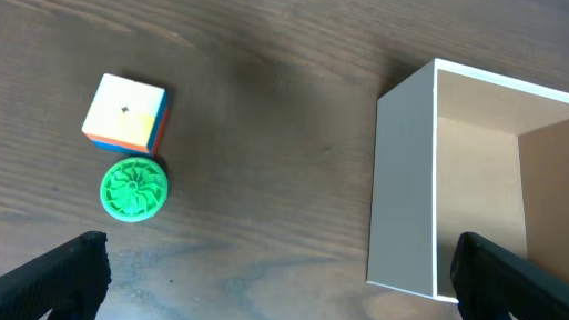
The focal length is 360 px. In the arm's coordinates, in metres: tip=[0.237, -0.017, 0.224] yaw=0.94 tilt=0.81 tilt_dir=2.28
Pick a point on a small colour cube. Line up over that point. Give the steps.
Small colour cube: pixel (123, 123)
Spot straight below the gripper: (208, 247)
Offset right in the picture ≈ -0.074 m
Offset up in the picture ≈ 0.090 m
Picture right, in the arm's axes = (cos(yaw), sin(yaw)) = (cos(0.94), sin(0.94)) = (0.590, 0.808)
Picture up, in the arm's axes = (-sin(yaw), cos(yaw)) = (-0.808, 0.590)
Move = offset right · picture right + offset up · picture up = -0.074 · (0.590, 0.808) + 0.090 · (-0.808, 0.590) = (-0.116, -0.007) m
Target = tip + move = (0.237, -0.017) + (-0.116, -0.007) = (0.121, -0.024) m
Length of the move = √((-0.116)² + (-0.007)²) = 0.116 m
Lined up already (within 0.02 m)? 0.116 ≥ 0.02, so no
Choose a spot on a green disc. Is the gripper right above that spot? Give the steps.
Green disc: pixel (133, 185)
Spot straight below the gripper: (208, 247)
Offset right in the picture ≈ -0.064 m
Offset up in the picture ≈ 0.047 m
Picture right, in the arm's axes = (cos(yaw), sin(yaw)) = (cos(0.94), sin(0.94)) = (0.590, 0.808)
Picture up, in the arm's axes = (-sin(yaw), cos(yaw)) = (-0.808, 0.590)
Move = offset right · picture right + offset up · picture up = -0.064 · (0.590, 0.808) + 0.047 · (-0.808, 0.590) = (-0.076, -0.024) m
Target = tip + move = (0.237, -0.017) + (-0.076, -0.024) = (0.161, -0.041) m
Length of the move = √((-0.076)² + (-0.024)²) = 0.080 m
Lined up (within 0.02 m)? 0.080 ≥ 0.02, so no
